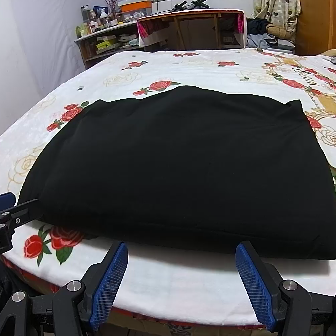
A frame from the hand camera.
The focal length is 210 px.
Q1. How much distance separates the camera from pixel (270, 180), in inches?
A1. That's 8.8 in.

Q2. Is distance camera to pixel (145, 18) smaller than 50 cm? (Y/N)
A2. N.

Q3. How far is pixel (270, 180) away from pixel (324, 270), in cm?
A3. My estimate is 14.6 cm.

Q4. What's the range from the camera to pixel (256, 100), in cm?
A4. Its depth is about 35.2 cm.

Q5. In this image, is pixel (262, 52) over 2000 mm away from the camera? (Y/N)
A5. N.

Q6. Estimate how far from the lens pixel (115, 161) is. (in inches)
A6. I'd say 11.1 in.

